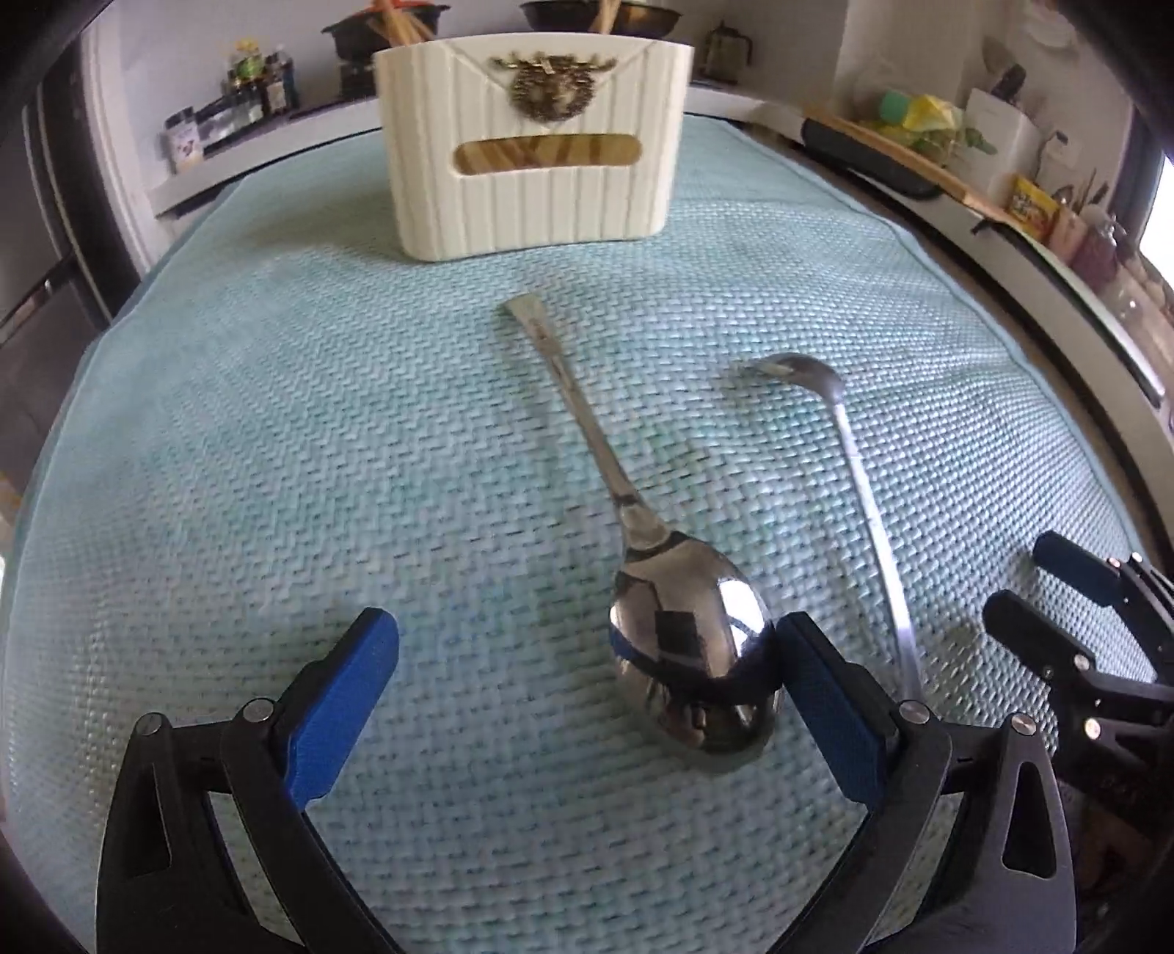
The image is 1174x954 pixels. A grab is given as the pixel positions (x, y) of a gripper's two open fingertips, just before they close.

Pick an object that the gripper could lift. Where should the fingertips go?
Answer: [[769, 409], [848, 390]]

